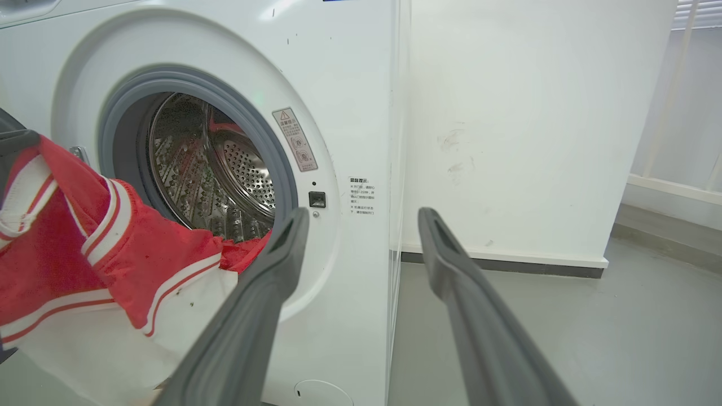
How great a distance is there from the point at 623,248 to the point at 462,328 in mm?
1463

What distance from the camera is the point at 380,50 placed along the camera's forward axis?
0.279 meters

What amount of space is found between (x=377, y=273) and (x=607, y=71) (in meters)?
0.877

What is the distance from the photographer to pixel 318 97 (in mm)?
308

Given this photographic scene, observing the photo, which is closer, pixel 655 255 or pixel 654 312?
pixel 654 312

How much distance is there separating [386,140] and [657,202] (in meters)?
1.649

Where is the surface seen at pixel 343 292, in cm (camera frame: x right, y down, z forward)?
(-2.2, 13.5, 40.1)

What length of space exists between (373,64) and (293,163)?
15.9 centimetres

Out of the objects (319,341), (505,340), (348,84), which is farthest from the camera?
(319,341)

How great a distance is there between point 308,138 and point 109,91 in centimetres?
30.8

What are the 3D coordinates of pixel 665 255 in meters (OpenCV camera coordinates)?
(1.205, 0.218, 1.024)

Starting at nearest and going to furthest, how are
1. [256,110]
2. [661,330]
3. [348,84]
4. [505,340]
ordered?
[505,340]
[348,84]
[256,110]
[661,330]

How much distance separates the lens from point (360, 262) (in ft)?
1.236

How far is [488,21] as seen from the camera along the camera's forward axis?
0.749m

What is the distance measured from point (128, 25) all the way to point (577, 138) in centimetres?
105.3

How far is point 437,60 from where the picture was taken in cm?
80.6

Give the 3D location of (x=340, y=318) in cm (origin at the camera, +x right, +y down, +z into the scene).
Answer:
(-2.8, 18.1, 42.2)

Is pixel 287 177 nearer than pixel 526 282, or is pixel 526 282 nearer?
pixel 287 177

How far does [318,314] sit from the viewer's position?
1.402 feet

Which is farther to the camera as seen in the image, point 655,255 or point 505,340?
point 655,255

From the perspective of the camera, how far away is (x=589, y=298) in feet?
2.775

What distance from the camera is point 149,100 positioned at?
0.425 metres

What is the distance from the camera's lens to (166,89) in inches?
14.32
